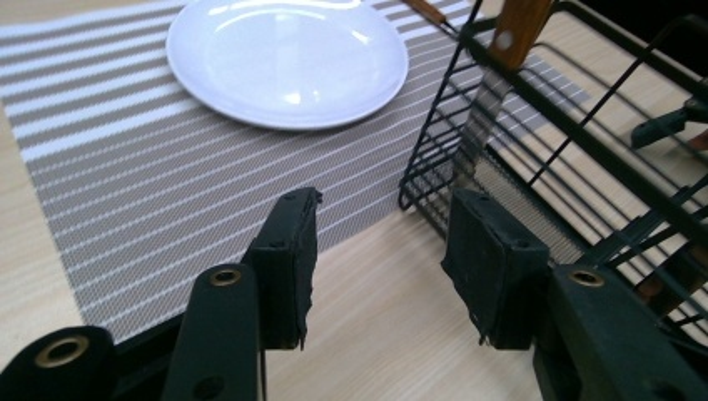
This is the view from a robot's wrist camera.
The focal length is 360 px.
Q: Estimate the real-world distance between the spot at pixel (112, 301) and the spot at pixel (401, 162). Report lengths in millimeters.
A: ~202 mm
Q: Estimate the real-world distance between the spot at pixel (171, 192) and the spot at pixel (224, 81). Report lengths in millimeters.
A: ~108 mm
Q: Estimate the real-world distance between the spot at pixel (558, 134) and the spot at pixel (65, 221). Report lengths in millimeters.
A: ~377 mm
